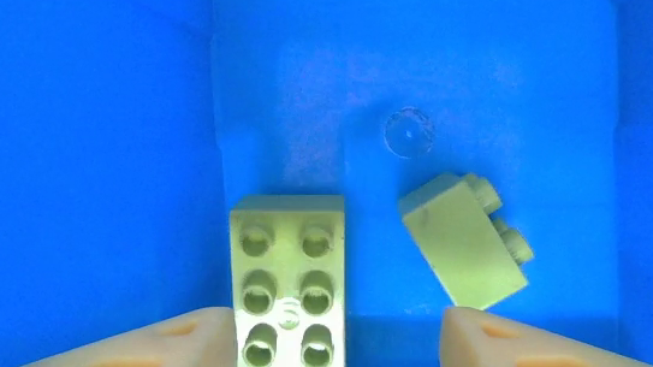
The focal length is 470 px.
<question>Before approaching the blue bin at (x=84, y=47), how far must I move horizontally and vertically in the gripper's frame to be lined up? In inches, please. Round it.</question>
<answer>The in-plane displacement from the gripper axis to the blue bin at (x=84, y=47) amounts to 2 in to the left and 2 in up.</answer>
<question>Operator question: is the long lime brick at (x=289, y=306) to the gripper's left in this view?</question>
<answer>yes</answer>
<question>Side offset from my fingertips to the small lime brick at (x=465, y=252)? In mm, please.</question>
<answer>Looks like 32 mm to the right.</answer>
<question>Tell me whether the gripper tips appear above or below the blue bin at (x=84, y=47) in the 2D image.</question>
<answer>The gripper tips appear below the blue bin at (x=84, y=47) in the 2D image.</answer>
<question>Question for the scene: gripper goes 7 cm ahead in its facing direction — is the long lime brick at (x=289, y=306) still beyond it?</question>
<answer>no</answer>
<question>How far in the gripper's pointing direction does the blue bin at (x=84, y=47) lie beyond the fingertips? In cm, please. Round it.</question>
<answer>About 2 cm.</answer>
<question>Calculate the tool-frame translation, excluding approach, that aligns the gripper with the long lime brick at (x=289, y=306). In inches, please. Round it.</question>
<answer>Move 1 in to the left and 1 in down.</answer>
